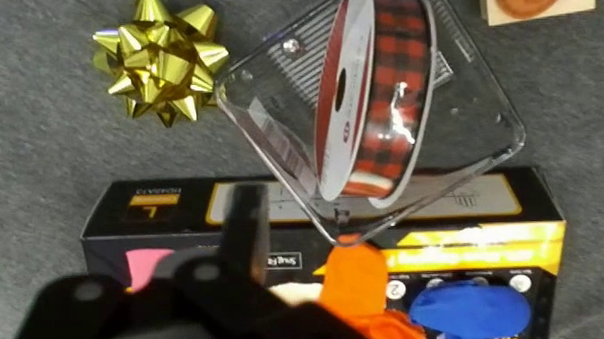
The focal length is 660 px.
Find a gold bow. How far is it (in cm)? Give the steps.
Location: (162, 57)
Edges: (94, 40), (214, 73)
Size in the image = √((214 - 94)² + (73 - 40)²) = 124 px
Actual size ≈ 6.0 cm
Distance = focal length · actual size / size in the image = 660 · 6.0 / 124 = 31.9 cm
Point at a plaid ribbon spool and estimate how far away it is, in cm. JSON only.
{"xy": [369, 111], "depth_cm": 24.9}
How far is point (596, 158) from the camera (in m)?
0.374
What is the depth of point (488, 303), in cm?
32.9
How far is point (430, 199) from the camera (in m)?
0.302
